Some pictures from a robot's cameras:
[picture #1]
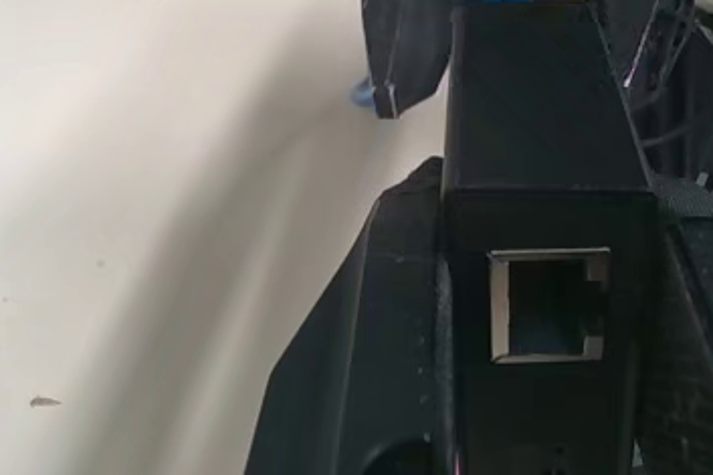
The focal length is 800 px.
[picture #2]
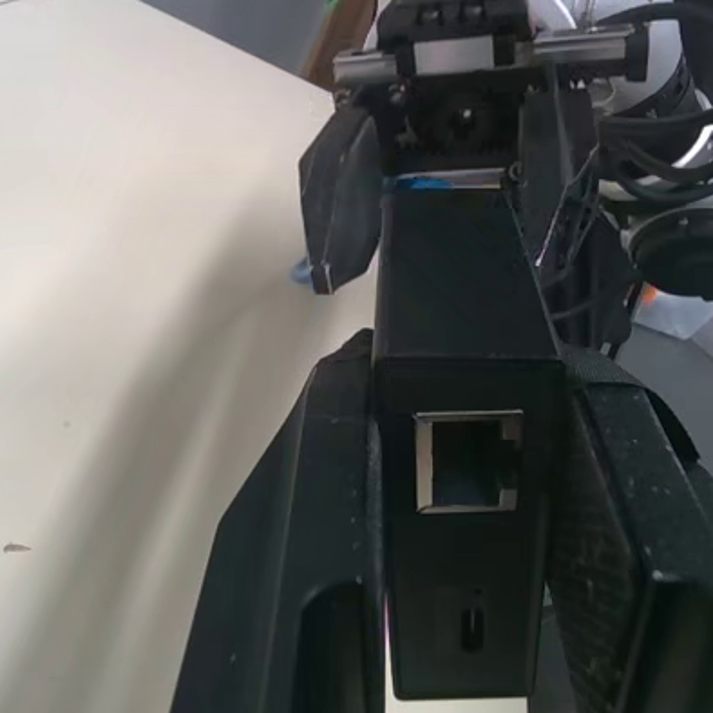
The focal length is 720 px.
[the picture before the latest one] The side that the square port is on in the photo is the right.
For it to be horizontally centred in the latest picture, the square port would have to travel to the left.
